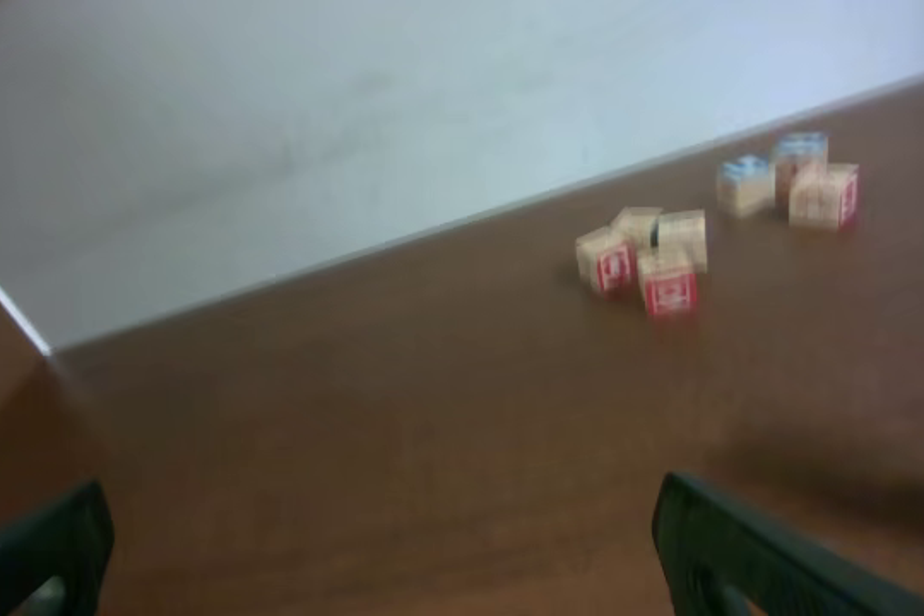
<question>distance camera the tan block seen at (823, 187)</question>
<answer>The tan block seen at (823, 187) sits about 0.383 m away.</answer>
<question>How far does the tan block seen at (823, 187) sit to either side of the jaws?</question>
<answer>Best guess: 0.305 m to the right.</answer>
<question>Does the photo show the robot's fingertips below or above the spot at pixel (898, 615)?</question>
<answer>In the photo, the robot's fingertips are above the spot at pixel (898, 615).</answer>
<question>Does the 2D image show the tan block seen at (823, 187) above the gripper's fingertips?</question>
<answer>Yes.</answer>
